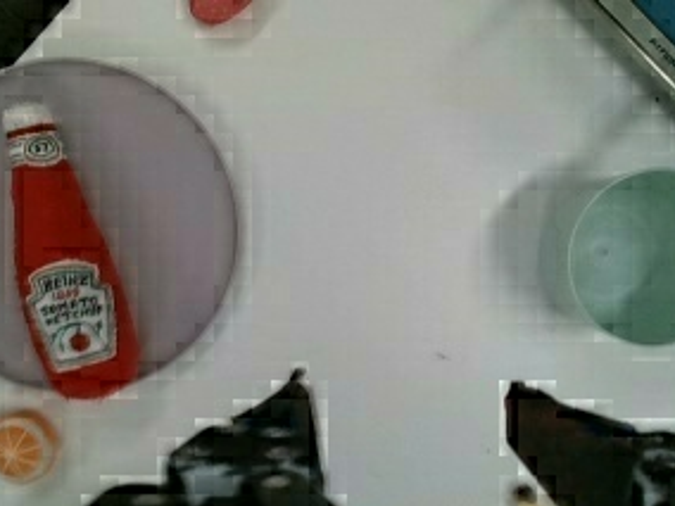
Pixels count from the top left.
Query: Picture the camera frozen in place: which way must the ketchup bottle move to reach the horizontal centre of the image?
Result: right
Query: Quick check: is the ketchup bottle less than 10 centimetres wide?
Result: yes
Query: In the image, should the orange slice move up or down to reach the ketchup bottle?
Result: up
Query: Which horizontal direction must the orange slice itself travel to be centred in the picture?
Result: right
